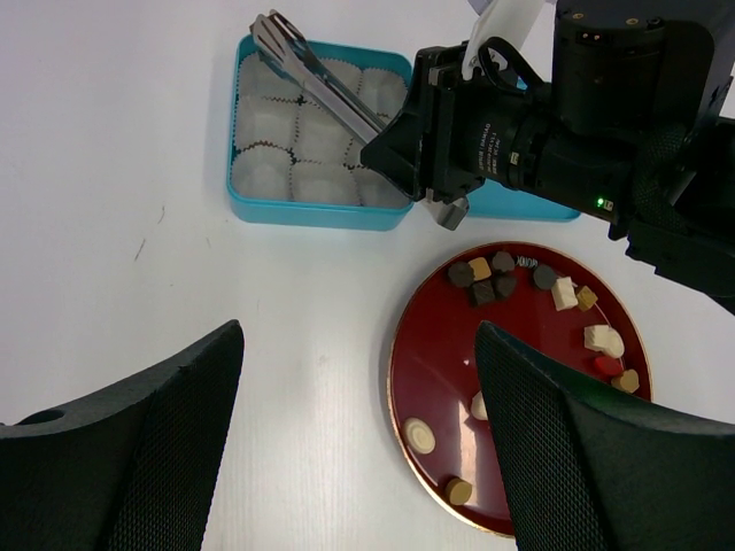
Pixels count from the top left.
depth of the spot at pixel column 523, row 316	51 cm
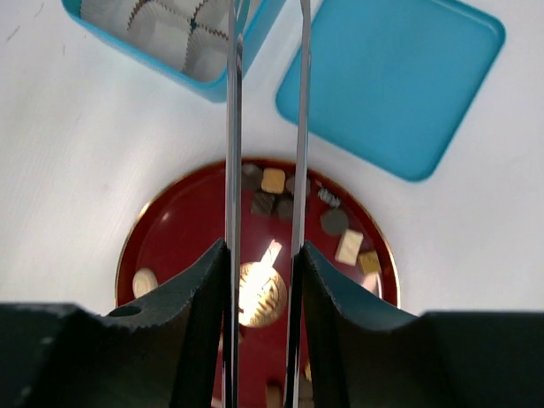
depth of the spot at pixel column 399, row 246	37 cm
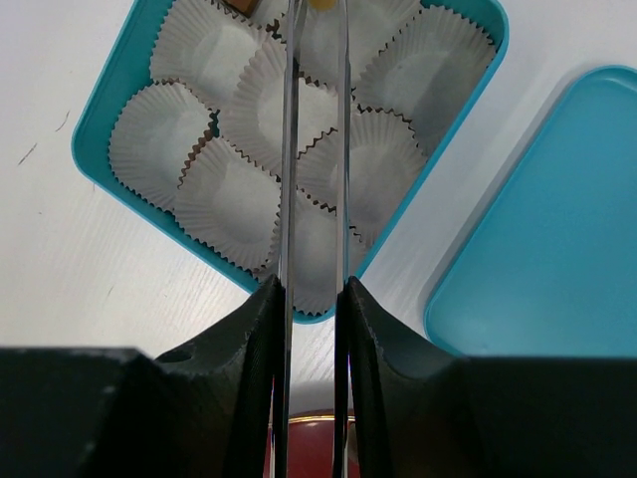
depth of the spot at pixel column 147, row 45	24 cm
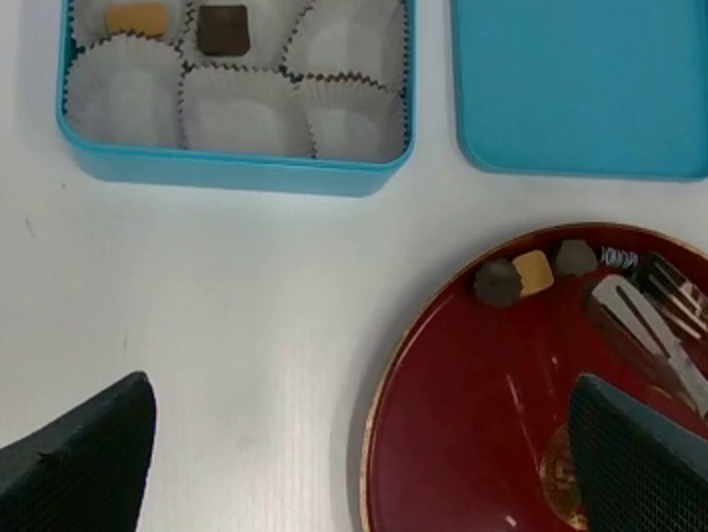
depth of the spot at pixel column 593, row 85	51 cm
